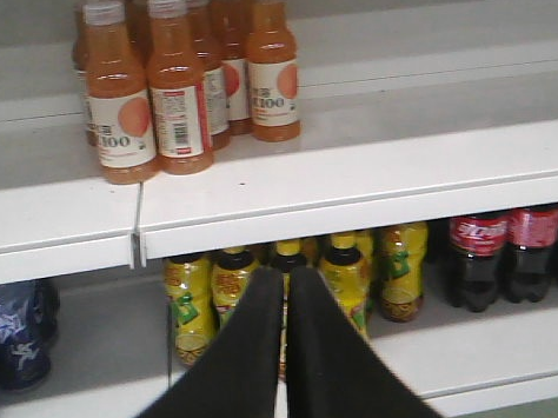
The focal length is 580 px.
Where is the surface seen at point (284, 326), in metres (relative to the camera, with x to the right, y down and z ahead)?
(0.001, 0.021, 0.106)

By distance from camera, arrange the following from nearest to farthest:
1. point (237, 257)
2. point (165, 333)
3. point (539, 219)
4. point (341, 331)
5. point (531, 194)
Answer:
1. point (341, 331)
2. point (531, 194)
3. point (237, 257)
4. point (539, 219)
5. point (165, 333)

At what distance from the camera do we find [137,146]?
2.124 ft

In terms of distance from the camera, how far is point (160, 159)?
0.681m

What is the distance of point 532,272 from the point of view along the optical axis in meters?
0.862

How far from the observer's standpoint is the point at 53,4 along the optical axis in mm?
774

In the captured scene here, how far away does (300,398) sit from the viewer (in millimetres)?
89

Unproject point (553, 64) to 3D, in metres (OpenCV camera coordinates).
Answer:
(0.456, -0.241, 0.951)

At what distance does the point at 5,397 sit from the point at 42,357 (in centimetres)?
6.4

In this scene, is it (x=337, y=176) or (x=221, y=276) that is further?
(x=221, y=276)

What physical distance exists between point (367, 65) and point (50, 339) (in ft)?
2.042

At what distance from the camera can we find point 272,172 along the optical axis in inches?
26.52

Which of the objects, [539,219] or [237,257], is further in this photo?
[539,219]

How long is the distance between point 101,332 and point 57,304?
0.096 m

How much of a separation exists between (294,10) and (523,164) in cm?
39.4

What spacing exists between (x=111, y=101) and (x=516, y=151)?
0.466 metres

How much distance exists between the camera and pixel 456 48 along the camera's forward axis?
2.992 feet

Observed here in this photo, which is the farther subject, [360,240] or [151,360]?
[151,360]

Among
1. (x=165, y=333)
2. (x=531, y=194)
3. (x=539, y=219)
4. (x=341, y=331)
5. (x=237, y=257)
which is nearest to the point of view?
(x=341, y=331)

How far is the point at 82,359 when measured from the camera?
851 mm

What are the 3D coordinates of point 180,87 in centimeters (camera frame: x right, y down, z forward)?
(-10.7, -13.2, 62.8)

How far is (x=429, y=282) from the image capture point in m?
0.943

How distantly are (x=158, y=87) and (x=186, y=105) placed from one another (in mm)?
36
